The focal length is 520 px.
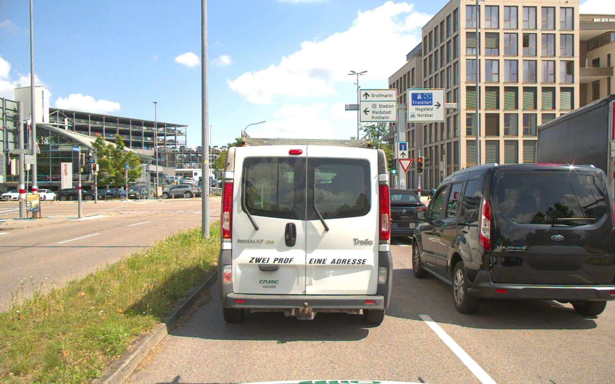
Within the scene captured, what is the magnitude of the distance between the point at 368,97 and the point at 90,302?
2384cm

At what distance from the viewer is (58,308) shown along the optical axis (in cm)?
580

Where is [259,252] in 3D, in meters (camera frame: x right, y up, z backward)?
(-0.54, -0.61, -5.22)

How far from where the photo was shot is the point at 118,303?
609 cm

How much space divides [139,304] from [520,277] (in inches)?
173

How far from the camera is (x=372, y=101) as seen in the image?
2847cm

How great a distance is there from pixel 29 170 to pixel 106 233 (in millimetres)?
14761

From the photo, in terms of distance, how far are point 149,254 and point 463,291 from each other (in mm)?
6731

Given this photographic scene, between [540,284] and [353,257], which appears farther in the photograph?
[540,284]

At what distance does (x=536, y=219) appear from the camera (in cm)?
579

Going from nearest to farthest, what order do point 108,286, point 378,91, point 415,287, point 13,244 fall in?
1. point 108,286
2. point 415,287
3. point 13,244
4. point 378,91

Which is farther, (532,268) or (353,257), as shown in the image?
(532,268)

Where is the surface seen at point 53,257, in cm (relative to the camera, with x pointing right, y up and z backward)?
(-591, -149, -1177)

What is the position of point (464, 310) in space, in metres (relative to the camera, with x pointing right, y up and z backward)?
(1.94, -1.49, -6.60)

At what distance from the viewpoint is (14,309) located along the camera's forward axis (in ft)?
21.0

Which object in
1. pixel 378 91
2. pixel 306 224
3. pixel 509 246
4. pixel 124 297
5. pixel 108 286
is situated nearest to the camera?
pixel 306 224

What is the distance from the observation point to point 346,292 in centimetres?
524

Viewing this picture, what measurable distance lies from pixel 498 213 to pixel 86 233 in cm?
1591

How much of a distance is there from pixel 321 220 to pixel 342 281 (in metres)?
0.63

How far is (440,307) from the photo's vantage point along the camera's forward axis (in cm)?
689

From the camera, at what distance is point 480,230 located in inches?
241

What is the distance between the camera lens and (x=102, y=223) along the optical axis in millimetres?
23361

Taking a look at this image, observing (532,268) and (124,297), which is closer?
(532,268)
